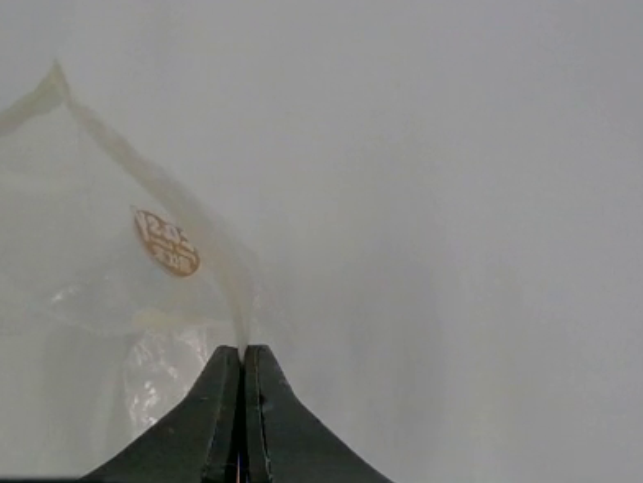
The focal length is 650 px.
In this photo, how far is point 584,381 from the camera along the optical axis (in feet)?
1.28

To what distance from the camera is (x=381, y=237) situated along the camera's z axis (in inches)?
16.25

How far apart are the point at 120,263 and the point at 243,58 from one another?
178 millimetres

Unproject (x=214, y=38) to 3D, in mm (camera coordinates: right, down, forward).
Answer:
(-78, -145, 463)

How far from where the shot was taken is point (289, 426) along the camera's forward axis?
9.5 centimetres

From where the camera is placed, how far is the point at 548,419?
378 mm

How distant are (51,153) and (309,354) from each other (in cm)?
21.3

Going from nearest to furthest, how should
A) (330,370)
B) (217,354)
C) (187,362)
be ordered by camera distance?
(217,354) → (187,362) → (330,370)

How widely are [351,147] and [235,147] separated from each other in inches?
3.06

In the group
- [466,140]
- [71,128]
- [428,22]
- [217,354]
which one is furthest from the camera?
[428,22]

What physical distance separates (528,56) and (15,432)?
1.394 ft

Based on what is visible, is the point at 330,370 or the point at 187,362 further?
the point at 330,370

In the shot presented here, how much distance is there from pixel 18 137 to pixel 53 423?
0.633 feet

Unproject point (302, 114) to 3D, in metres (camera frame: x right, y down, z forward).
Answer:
(-0.014, -0.086, 0.444)

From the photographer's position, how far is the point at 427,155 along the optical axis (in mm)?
441

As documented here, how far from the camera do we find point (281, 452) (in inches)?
3.33

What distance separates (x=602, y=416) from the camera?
0.38 meters

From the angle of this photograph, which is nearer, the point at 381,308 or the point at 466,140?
the point at 381,308

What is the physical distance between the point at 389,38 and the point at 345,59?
0.04m

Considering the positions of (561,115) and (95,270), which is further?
(561,115)

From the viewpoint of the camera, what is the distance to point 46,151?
16.17 inches

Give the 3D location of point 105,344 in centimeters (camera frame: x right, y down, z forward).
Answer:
(-12.3, 5.8, 35.4)

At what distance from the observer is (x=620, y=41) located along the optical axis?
1.641 ft
